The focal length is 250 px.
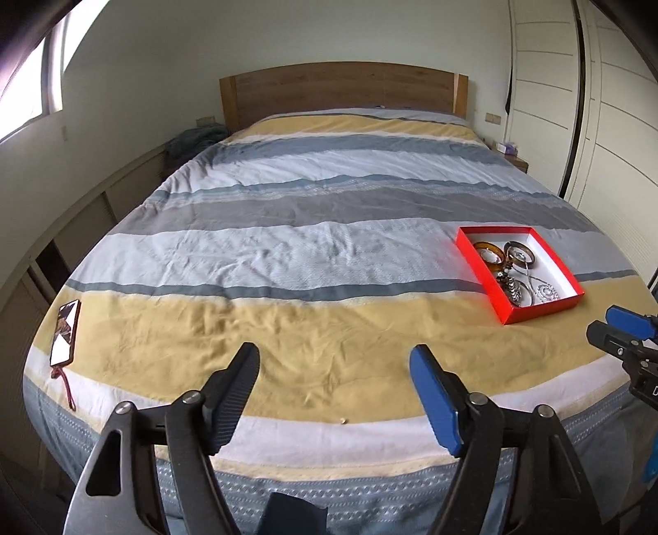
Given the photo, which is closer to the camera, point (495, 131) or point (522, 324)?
point (522, 324)

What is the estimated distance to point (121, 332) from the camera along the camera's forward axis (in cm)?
28.5

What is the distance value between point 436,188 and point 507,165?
720 mm

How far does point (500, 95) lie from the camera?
1356 mm

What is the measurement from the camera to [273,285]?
14.63 inches

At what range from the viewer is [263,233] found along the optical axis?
1.566ft

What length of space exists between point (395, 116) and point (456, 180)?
93.6 centimetres

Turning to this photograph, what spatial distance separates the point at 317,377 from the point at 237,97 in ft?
6.41

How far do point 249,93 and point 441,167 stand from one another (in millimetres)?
1499

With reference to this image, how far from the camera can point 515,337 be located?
0.890 ft

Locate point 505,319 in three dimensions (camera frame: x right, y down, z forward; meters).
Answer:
(0.240, 0.054, 0.296)

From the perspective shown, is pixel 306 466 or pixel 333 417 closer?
pixel 306 466

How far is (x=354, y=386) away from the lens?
25.4cm

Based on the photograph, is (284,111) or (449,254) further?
(284,111)

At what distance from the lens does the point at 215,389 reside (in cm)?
7.5

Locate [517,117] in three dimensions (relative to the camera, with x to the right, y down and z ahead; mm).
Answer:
(1514, -1353, 1361)

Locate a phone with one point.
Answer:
(66, 331)

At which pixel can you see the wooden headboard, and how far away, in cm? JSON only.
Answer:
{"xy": [341, 89], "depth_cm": 140.1}

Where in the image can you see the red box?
[564,272]

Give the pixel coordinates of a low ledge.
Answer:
[89,197]

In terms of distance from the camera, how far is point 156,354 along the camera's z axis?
0.890ft
